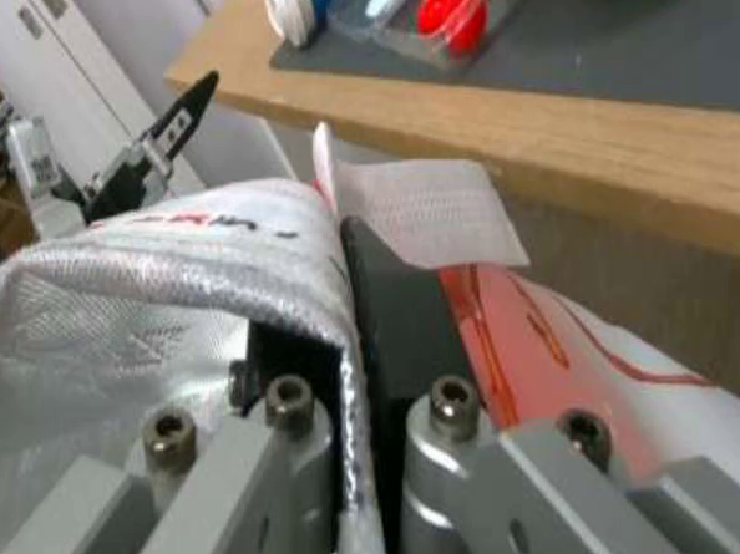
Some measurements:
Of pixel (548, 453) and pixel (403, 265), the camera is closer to pixel (548, 453).
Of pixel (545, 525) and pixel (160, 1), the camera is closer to pixel (545, 525).
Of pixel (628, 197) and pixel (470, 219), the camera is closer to pixel (470, 219).
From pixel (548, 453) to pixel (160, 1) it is 128.0 centimetres.
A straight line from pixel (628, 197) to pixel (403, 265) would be 18.6 centimetres long.
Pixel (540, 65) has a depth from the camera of 35.4 centimetres.
